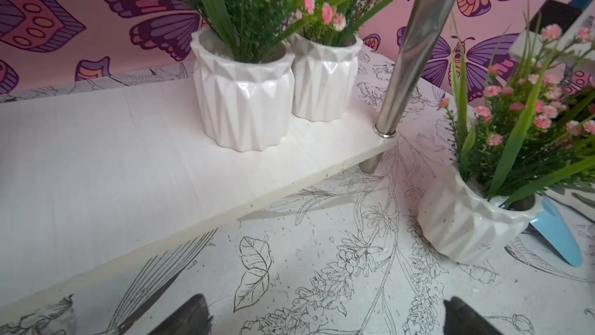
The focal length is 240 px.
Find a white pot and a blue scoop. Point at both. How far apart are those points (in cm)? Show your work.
White pot: pixel (245, 94), depth ≈ 19.3 cm
Blue scoop: pixel (548, 223), depth ≈ 31.4 cm
Offset in the image plane ≈ 38.0 cm
Depth offset = 31.4 - 19.3 = 12.1 cm
Total distance = √(offset in the image plane² + depth offset²) = √(38.0² + 12.1²) = 39.9 cm
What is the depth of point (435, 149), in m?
0.41
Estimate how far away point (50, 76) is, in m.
0.35
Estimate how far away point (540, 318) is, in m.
0.25
